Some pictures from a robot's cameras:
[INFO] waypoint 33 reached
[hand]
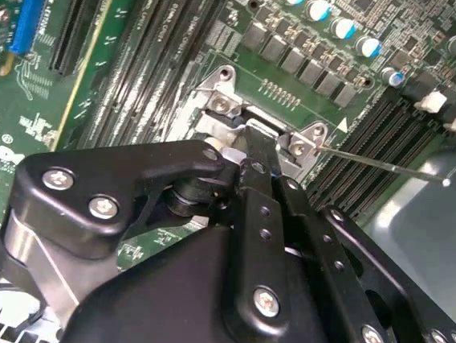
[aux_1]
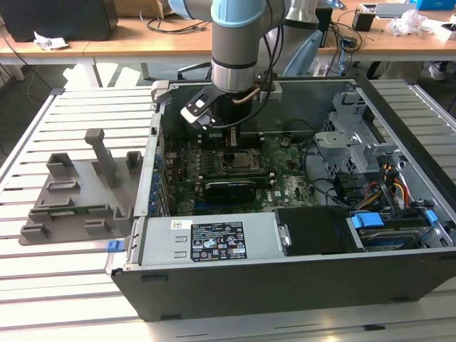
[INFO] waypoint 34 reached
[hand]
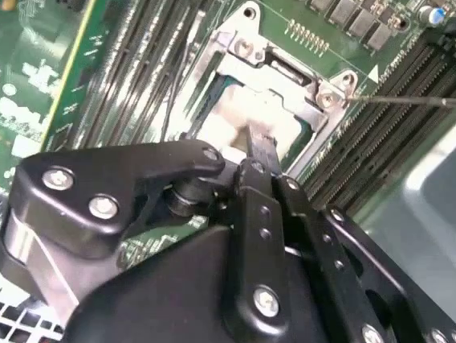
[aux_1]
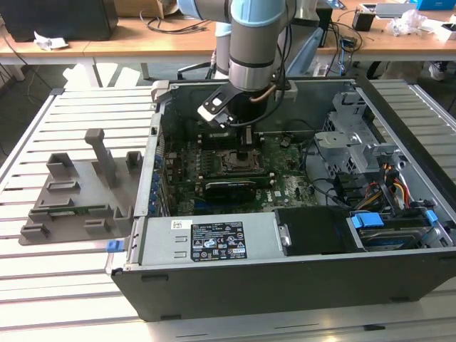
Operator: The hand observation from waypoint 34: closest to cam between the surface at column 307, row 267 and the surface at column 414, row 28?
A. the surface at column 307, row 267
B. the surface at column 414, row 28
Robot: A
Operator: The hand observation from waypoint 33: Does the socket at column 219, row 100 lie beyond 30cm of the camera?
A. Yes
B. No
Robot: B
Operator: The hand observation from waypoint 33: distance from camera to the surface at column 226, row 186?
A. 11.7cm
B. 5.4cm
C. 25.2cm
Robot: A
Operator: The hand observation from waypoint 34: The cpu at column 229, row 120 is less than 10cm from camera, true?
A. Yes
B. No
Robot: B
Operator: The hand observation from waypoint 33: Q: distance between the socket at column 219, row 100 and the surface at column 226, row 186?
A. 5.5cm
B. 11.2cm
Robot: A
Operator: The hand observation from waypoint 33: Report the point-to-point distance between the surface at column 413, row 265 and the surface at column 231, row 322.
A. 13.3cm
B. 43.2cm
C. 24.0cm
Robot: A
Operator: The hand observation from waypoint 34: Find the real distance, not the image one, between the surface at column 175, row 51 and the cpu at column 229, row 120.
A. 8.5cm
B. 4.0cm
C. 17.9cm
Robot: B
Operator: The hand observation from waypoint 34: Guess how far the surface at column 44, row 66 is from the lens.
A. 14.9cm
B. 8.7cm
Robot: A
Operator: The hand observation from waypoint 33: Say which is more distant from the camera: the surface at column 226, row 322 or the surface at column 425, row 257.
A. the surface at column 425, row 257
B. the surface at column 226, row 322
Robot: A
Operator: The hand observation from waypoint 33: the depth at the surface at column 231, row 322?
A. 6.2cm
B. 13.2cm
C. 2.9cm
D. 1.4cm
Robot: A
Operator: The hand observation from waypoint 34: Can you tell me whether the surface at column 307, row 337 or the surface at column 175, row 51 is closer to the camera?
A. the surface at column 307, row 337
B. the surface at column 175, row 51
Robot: A
